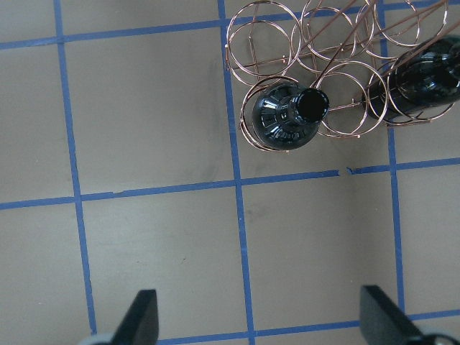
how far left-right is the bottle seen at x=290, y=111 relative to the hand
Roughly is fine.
Just about 34 millimetres right.
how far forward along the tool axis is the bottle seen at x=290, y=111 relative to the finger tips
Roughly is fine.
That'd be 116 millimetres.
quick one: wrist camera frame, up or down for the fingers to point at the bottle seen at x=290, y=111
Up.
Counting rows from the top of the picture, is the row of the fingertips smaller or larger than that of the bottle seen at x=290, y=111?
The row number is larger for the fingertips.
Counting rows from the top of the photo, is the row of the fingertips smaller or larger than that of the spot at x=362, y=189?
The row number is larger for the fingertips.
